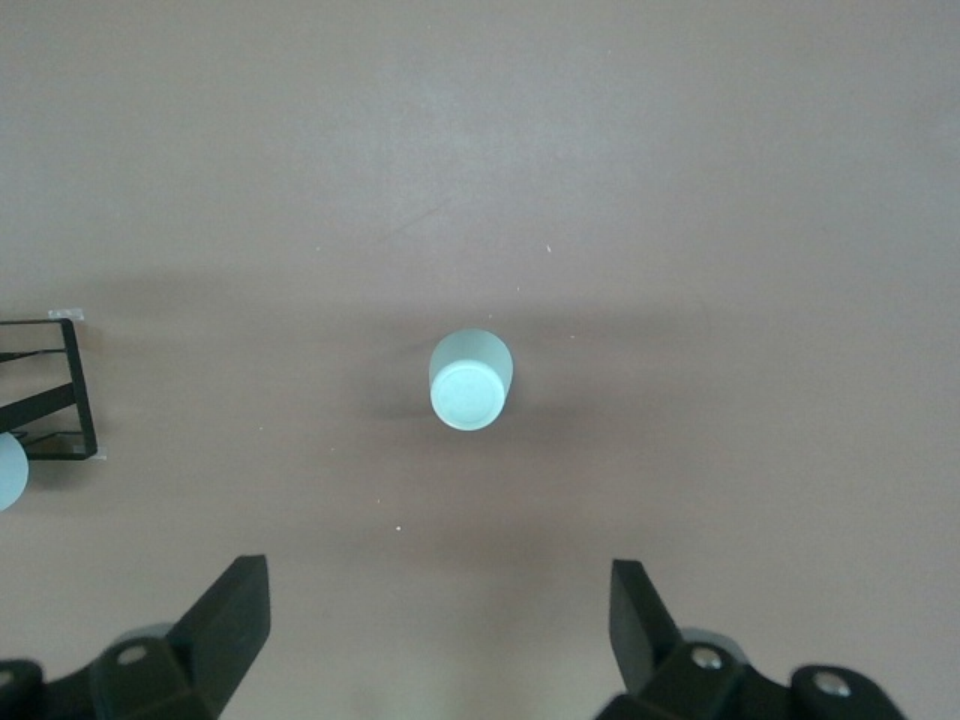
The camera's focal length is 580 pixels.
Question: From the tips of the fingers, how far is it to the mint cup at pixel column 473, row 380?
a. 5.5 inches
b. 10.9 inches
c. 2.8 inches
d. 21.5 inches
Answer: b

